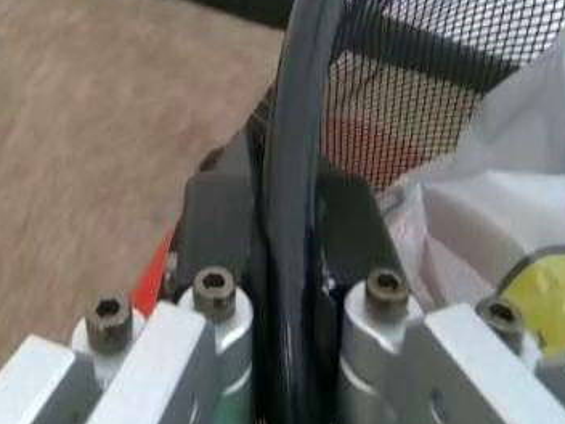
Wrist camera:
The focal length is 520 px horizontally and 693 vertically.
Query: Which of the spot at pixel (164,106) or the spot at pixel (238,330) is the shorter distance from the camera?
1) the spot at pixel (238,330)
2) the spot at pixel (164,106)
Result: 1)
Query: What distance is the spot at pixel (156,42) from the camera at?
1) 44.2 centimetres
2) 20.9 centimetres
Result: 1)
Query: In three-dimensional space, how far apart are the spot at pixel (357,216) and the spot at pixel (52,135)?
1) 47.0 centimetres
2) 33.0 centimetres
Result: 2)
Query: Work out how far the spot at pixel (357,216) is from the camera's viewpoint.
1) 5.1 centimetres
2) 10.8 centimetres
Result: 2)
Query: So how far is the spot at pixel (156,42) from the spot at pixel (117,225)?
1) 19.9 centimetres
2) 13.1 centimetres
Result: 2)
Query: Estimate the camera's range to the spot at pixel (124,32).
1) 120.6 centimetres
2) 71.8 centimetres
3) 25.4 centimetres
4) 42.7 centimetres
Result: 4)
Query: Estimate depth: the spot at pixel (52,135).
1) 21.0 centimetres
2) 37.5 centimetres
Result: 2)
